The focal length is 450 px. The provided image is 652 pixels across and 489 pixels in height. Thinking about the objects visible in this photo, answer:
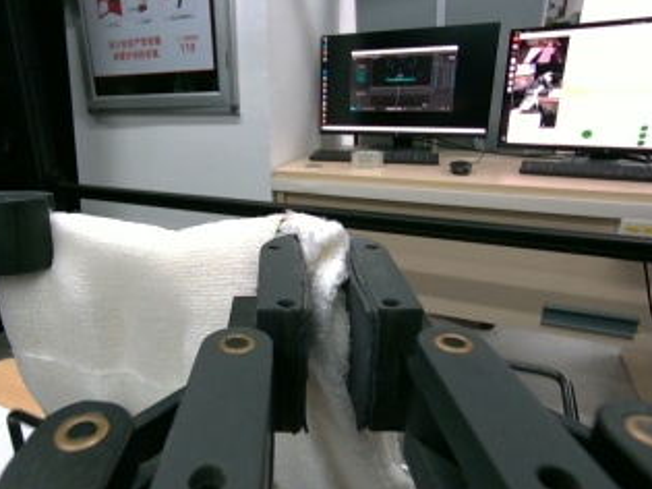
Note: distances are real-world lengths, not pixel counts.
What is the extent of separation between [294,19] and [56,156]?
35.56 inches

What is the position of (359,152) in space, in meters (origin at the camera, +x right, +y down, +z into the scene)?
(0.101, -0.295, 1.457)

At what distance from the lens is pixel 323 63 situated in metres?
1.71

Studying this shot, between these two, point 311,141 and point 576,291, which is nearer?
point 576,291

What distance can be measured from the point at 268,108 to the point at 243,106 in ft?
0.29

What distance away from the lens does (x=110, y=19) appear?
56.74 inches

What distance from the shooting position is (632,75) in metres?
1.33

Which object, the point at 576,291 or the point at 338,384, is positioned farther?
the point at 576,291

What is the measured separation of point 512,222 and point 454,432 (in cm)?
127.3

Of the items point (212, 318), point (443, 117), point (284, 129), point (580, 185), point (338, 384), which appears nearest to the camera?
point (338, 384)

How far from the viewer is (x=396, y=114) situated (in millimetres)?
1671

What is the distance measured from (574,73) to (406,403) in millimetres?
1585

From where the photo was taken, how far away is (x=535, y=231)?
0.93m

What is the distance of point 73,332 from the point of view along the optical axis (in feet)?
0.43

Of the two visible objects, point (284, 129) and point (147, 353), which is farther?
point (284, 129)

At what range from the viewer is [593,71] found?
1.37m

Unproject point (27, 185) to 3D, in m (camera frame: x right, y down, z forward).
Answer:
(-0.992, -0.197, 1.396)

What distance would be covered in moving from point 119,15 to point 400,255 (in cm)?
121.7

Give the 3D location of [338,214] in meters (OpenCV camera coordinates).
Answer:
(0.026, -0.071, 1.071)

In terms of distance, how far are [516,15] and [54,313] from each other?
182.8cm

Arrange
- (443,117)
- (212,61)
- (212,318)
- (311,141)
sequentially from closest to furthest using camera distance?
(212,318) < (212,61) < (443,117) < (311,141)

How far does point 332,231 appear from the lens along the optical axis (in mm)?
103

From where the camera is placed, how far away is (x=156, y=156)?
5.128 ft
